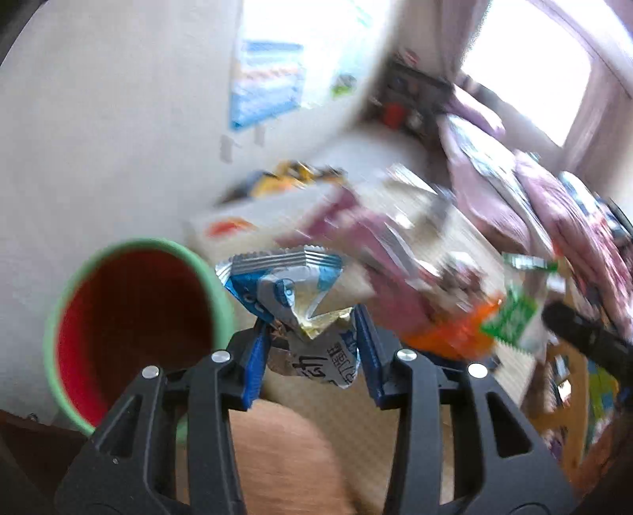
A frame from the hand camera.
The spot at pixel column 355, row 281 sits 0.319 meters from the camera.
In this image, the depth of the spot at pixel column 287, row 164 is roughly 0.891 meters.
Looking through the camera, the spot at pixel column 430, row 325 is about 0.231 meters away.
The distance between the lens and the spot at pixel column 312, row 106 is 1.036 meters.
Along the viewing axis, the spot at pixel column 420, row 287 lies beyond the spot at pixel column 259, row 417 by 0.085 meters.
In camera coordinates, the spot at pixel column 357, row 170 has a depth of 1.458 meters.
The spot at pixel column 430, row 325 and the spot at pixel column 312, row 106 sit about 1.122 meters from each other.
